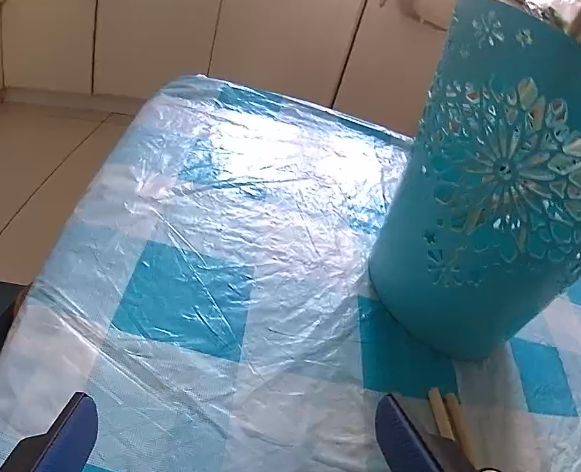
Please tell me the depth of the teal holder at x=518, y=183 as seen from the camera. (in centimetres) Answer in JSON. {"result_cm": 13.5}
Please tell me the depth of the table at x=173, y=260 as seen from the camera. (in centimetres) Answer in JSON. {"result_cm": 18.3}
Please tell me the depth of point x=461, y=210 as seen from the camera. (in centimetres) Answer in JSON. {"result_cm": 15.8}
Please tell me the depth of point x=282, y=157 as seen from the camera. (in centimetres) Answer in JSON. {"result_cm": 28.7}
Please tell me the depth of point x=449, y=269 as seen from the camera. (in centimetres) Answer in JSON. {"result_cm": 17.0}
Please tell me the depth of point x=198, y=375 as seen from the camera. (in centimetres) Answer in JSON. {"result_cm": 14.1}
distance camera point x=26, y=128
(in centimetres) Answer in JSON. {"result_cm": 99.0}
